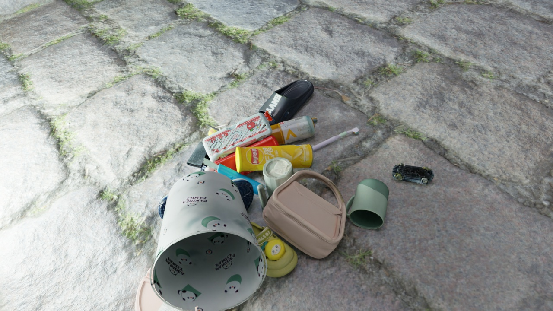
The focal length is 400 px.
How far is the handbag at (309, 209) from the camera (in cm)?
99.1
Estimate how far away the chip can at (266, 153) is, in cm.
111.4
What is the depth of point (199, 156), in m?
1.224
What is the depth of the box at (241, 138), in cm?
115.5
